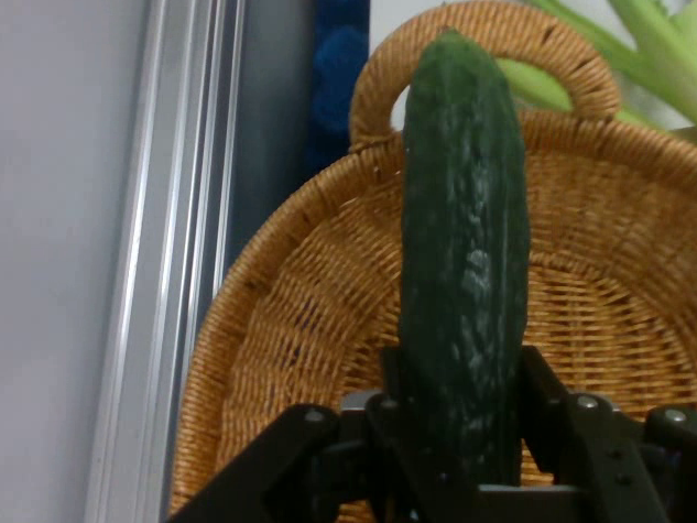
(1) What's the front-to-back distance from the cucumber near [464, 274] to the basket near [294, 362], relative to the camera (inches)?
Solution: 7.0
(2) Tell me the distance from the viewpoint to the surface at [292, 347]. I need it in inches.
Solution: 12.8
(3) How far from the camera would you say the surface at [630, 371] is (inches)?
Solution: 12.2
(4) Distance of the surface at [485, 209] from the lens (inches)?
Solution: 5.9
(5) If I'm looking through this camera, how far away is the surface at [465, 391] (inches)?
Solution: 5.8
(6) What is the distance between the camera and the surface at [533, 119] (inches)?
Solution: 11.3
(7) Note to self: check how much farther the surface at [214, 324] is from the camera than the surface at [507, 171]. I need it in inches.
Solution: 6.1
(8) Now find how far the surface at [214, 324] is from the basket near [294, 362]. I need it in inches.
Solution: 1.7
